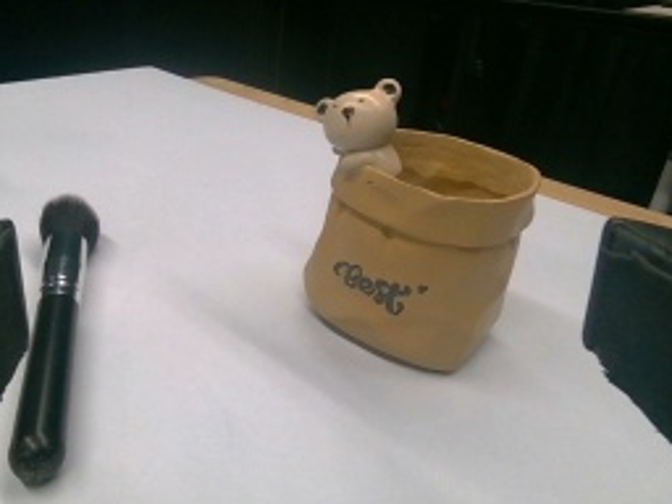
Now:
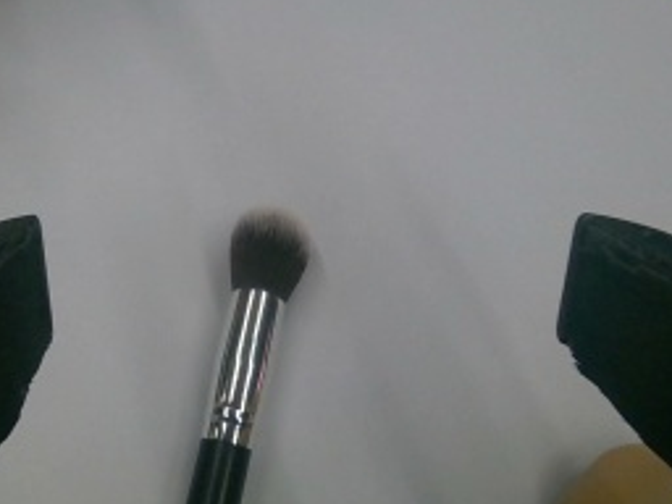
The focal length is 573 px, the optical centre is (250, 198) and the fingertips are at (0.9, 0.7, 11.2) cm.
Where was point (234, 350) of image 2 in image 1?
[55, 252]
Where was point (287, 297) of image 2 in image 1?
[89, 242]
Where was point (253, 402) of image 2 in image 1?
[76, 275]
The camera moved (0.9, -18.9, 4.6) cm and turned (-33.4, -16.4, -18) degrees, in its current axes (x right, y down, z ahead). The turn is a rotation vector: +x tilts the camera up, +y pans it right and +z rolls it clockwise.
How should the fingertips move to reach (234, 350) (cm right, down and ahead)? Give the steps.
Match in image 1: (55, 252)
Lens distortion: small
With the camera's turn undone = (55, 252) rotated by (33.4, 16.4, 18) degrees = (262, -142)
Disparity in y = -142 - 350 = -492 px
Pixels from centre = -142 - 198 = -340 px
Depth = (focal length * move down - pixels from centre * move ahead) / disparity = (573 * (-18.9) - (-340) * 4.6) / (-492) = (-10829.7 - (-1564)) / (-492) = -9265.7 / (-492) = 18.8 cm
Right of the camera = (x - centre x) * depth / focal length = (234 - 250) * 18.8 / 573 = -0.5 cm
Down from the camera = (y - centre y) * depth / focal length = (350 - 198) * 18.8 / 573 = 5.0 cm
From the fingertips = (right, down, depth) - fingertips = (-0.5, 5.0, 18.8) - (0.9, 0.7, 11.2) = (-1.4, 4.3, 7.6) cm
Between the fingers? no
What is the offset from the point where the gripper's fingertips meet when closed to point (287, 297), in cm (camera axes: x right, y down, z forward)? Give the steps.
Match in image 1: (89, 242)
Lens distortion: small
With the camera's turn undone = (89, 242) rotated by (33.4, 16.4, 18) degrees = (300, -145)
Disparity in y = -145 - 297 = -442 px
Pixels from centre = -145 - 198 = -343 px
Depth = (focal length * move down - pixels from centre * move ahead) / disparity = (573 * (-18.9) - (-343) * 4.6) / (-442) = (-10829.7 - (-1577.8)) / (-442) = -9251.9 / (-442) = 20.9 cm
Right of the camera = (x - centre x) * depth / focal length = (287 - 250) * 20.9 / 573 = 1.3 cm
Down from the camera = (y - centre y) * depth / focal length = (297 - 198) * 20.9 / 573 = 3.6 cm
From the fingertips = (right, down, depth) - fingertips = (1.3, 3.6, 20.9) - (0.9, 0.7, 11.2) = (0.4, 2.9, 9.7) cm
Between the fingers? no
